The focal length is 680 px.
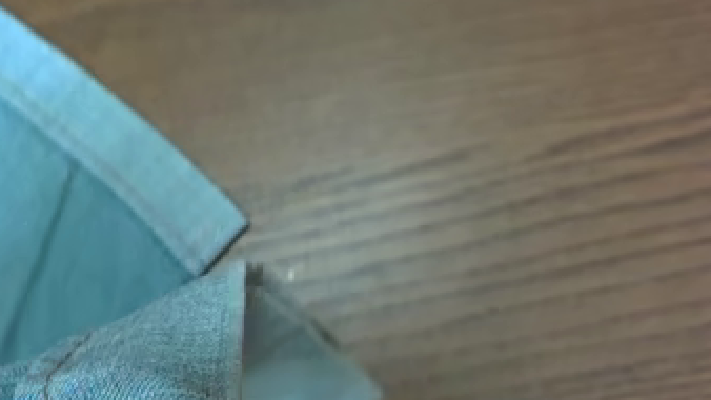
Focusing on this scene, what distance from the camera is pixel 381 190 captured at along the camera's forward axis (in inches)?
11.85

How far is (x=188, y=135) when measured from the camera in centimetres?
30.4

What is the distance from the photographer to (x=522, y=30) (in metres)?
0.32

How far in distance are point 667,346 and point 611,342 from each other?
0.02 metres

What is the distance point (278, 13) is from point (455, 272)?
141mm

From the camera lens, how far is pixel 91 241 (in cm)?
29.2

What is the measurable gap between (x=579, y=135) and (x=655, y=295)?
7.0 cm

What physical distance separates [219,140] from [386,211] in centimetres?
8.0

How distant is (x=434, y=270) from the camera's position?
0.967ft

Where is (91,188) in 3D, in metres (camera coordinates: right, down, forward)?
(-0.120, -0.005, 0.296)

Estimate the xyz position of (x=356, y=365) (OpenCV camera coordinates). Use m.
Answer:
(-0.001, 0.068, 0.286)

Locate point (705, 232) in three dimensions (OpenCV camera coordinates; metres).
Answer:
(0.136, 0.013, 0.301)

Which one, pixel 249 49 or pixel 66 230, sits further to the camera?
pixel 249 49

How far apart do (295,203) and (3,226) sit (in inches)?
5.28

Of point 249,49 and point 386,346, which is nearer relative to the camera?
point 386,346

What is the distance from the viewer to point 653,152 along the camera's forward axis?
307 millimetres

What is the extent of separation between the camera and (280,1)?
1.045 ft

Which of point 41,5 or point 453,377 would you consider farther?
point 41,5

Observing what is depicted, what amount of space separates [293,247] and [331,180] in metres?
0.03

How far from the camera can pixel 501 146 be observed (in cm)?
30.6

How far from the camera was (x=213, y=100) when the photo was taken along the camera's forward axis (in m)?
0.31
